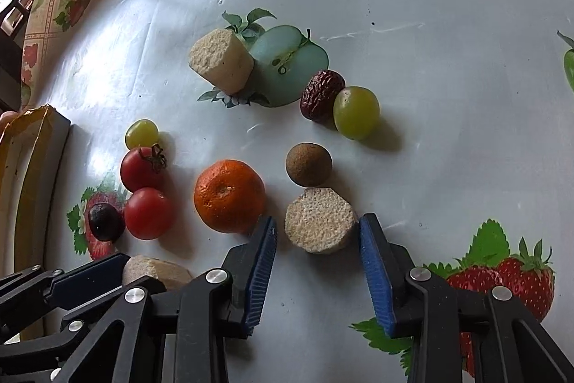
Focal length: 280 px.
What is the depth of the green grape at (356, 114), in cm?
13.7
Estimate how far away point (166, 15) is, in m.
0.214
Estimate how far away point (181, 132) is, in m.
0.176
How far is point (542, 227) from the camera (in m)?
0.099
